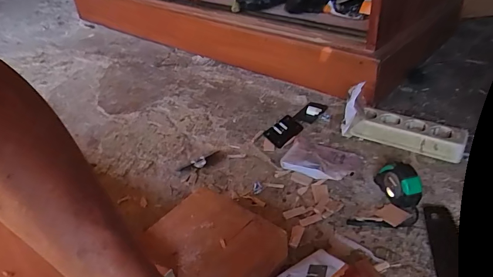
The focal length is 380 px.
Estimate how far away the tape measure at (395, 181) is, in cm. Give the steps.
Opposite edges: (374, 182), (421, 182)
Actual size: about 7.6 cm
Size in the image = 421 - 374 = 47 px
Distance from the camera = focal length * actual size / size in the image = 380 * 7.6 / 47 = 61.4 cm
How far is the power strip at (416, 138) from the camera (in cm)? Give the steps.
Opposite edges: (355, 121), (465, 147)
Actual size: about 21.1 cm
Size in the image = sqrt((465 - 355)^2 + (147 - 121)^2) = 113 px
Distance from the camera = focal length * actual size / size in the image = 380 * 21.1 / 113 = 71.0 cm
